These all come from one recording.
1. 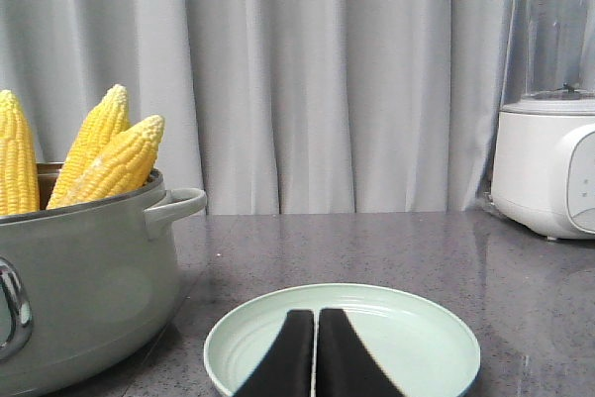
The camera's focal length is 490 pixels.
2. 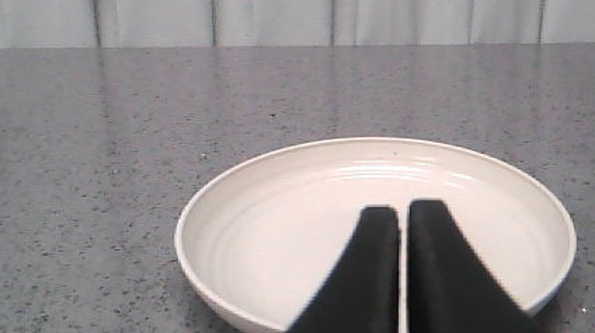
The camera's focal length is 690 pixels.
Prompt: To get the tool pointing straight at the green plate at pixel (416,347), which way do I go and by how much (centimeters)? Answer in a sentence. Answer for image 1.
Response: Shift it 8.0 centimetres right and 15.8 centimetres down.

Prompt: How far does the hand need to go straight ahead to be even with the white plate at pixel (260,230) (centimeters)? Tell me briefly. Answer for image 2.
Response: 22.0 centimetres more.

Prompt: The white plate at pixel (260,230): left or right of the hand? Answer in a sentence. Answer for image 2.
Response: For the white plate at pixel (260,230), it's left.

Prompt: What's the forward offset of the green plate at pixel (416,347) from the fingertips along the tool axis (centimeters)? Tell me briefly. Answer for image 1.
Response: Roughly 22.1 centimetres.

